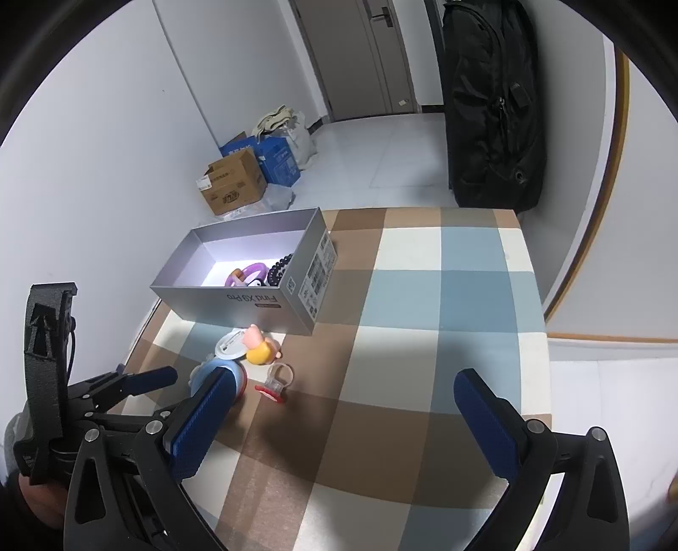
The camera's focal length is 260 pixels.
Let me know how far beyond the point at (184, 271) the point at (193, 184) sits along the viewing direction. Roughly is fine. 74 centimetres
Let me know how far beyond the point at (212, 299) the point at (185, 217) sits along the viewing direction. Roughly is fine. 81 centimetres
Let me know how far beyond the point at (271, 419) the point at (207, 122) sits along the viewing direction. Roughly is fine. 83 centimetres
What's the z-distance of the point at (421, 444) from the camera? Roughly is fine. 14 centimetres
Please estimate how far the point at (184, 271) lies from the point at (185, 217). Roughly is fine. 98 centimetres
